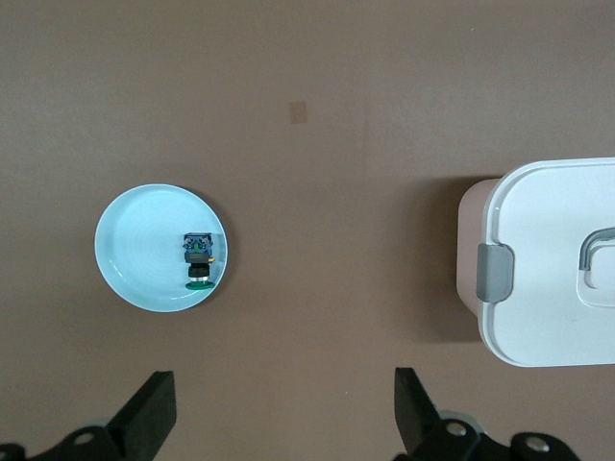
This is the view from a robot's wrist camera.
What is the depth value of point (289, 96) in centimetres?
51.0 cm
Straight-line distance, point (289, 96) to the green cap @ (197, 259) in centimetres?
25.8 cm
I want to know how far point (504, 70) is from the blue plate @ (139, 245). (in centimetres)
57.1 cm
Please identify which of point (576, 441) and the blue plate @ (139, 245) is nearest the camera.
the blue plate @ (139, 245)
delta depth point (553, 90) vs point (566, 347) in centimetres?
10.4 cm
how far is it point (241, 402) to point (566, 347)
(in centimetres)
45.2 cm
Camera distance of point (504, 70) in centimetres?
51.4 cm
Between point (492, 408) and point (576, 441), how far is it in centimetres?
15.8 cm
